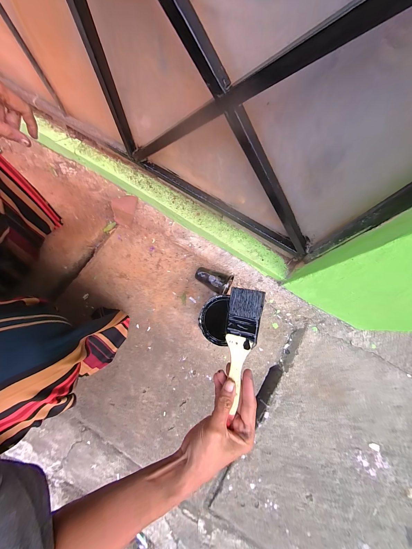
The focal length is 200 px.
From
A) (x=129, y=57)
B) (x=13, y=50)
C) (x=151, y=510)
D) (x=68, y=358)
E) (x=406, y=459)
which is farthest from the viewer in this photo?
(x=406, y=459)

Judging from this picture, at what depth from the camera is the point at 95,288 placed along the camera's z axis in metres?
0.540

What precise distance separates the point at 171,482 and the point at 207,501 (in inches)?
12.99

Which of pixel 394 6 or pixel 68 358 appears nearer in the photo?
pixel 394 6

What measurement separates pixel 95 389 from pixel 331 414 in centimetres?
56.5

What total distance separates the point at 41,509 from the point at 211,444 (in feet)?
0.635

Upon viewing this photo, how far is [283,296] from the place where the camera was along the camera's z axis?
0.542 metres

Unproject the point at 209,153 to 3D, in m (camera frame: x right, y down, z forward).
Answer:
(0.007, -0.226, 0.380)

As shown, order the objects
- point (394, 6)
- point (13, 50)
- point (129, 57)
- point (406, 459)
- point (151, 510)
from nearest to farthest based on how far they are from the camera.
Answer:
1. point (394, 6)
2. point (151, 510)
3. point (129, 57)
4. point (13, 50)
5. point (406, 459)

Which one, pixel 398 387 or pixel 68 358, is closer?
pixel 68 358

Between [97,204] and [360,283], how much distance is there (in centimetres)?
68.4

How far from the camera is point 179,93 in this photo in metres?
0.320

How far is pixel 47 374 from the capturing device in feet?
0.610

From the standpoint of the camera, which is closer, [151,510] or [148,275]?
[151,510]

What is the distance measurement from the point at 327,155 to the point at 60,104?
574 millimetres

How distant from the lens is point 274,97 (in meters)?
0.251

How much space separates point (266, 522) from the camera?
43.4 cm

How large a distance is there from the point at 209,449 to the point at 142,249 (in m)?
0.472

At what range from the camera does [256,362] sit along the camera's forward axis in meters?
0.513

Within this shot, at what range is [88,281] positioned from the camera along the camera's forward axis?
542 mm

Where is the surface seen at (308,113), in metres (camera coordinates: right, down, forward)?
(0.125, -0.197, 0.249)

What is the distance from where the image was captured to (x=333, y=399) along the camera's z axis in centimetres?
49.1

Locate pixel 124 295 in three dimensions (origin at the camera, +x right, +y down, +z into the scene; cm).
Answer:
(-21.8, 5.6, 54.3)
